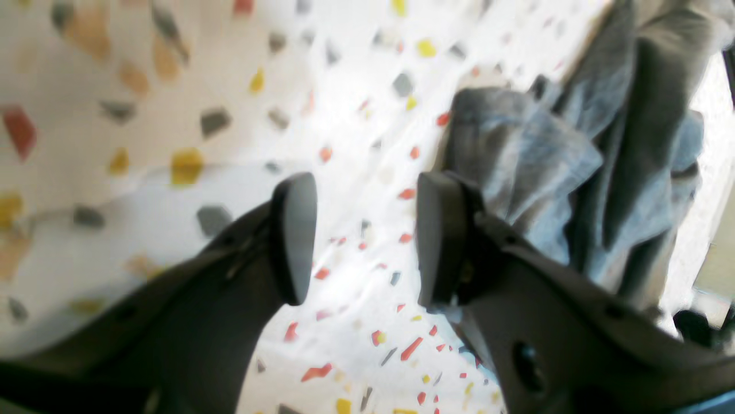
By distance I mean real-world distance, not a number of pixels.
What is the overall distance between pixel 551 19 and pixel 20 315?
1.030 ft

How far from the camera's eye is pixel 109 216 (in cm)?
11.4

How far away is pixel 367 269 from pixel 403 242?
28 mm

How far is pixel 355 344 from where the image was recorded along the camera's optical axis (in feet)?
0.615

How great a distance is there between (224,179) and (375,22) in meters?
0.101

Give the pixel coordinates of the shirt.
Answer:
(516, 149)

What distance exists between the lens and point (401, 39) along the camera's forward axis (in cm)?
15.8

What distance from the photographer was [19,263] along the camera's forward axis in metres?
0.103

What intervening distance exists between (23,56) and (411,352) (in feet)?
0.757

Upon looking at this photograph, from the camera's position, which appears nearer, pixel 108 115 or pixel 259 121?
pixel 108 115

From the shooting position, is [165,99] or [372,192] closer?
[165,99]

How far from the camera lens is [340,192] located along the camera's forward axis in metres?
0.161

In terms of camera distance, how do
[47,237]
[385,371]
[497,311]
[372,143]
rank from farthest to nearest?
[385,371]
[372,143]
[47,237]
[497,311]

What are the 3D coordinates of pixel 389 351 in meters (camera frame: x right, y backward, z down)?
(0.010, -0.202, 0.091)

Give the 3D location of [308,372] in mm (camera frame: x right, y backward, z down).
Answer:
(-36, -173, 90)

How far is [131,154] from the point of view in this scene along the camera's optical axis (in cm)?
11.3

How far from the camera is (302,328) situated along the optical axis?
16.7cm

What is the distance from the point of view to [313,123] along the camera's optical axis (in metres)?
0.146
